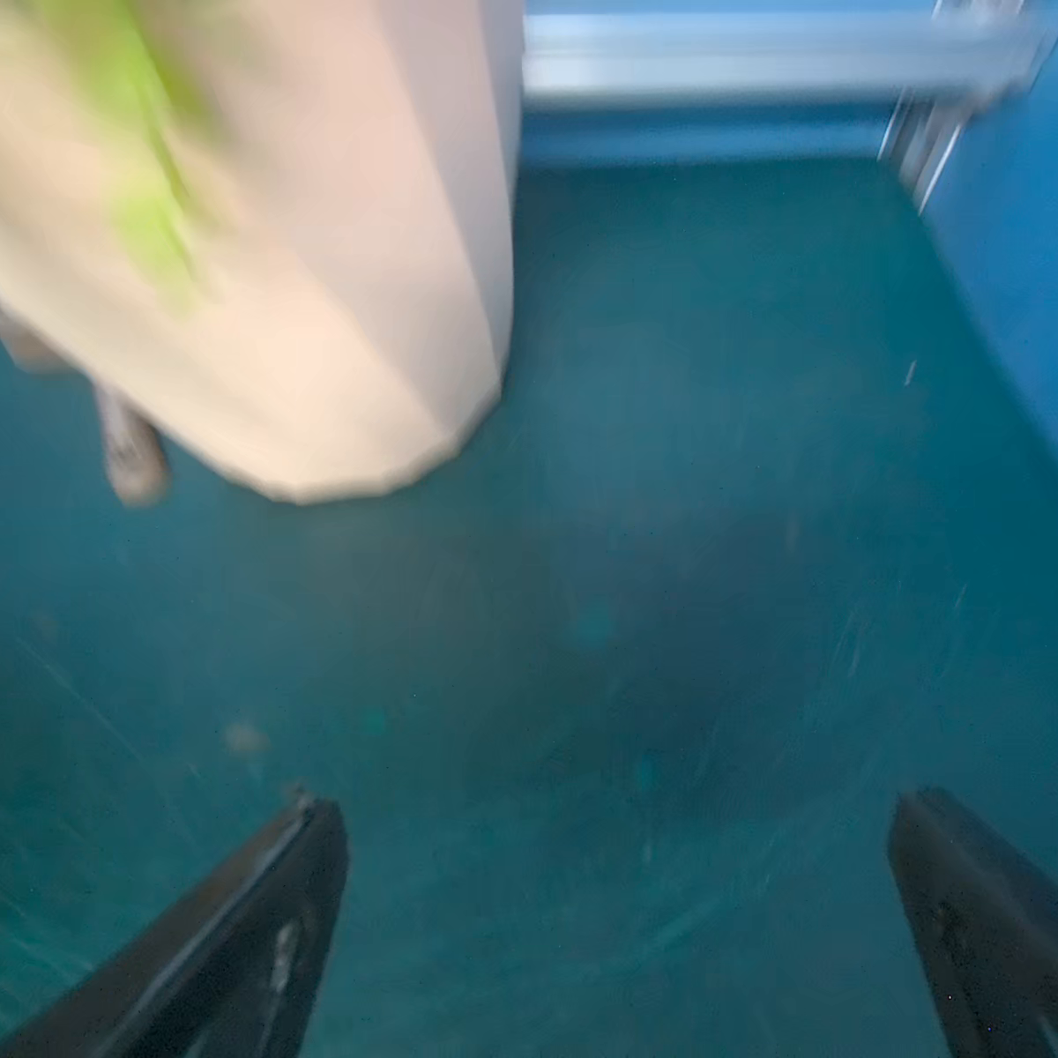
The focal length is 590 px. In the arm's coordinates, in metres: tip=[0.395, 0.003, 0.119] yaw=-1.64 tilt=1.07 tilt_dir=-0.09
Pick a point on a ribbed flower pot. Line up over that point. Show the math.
Ribbed flower pot: at (329, 273)
Going straight down, the gripper lands at: (587, 907)
Error right in the image: about -0.077 m
Error up in the image: about 0.128 m
Image right, in the arm's axes = (cos(yaw), sin(yaw)) = (cos(-1.64), sin(-1.64)) = (-0.069, -0.998)
Image up, in the arm's axes = (-sin(yaw), cos(yaw)) = (0.998, -0.069)
Move = error right * image right + error up * image up = -0.077 * (-0.069, -0.998) + 0.128 * (0.998, -0.069) = (0.133, 0.068) m
Goal = tip + move = (0.395, 0.003) + (0.133, 0.068) = (0.528, 0.071) m
Distance to move = sqrt(0.133^2 + 0.068^2) = 0.149 m
Lined up before moving (within 0.02 m)? 0.149 >= 0.02, so no
